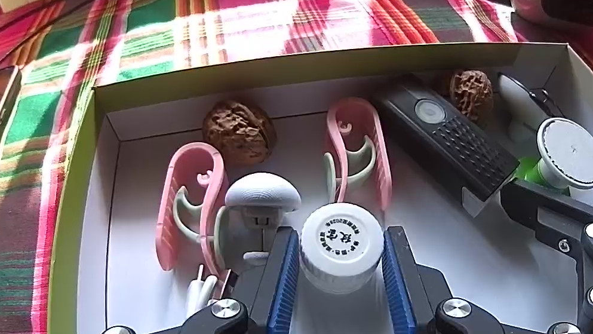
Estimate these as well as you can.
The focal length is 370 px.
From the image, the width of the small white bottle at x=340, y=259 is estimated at 2.6 cm.
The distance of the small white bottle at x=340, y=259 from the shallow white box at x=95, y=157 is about 10.2 cm.
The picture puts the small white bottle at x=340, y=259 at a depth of 10.8 cm.
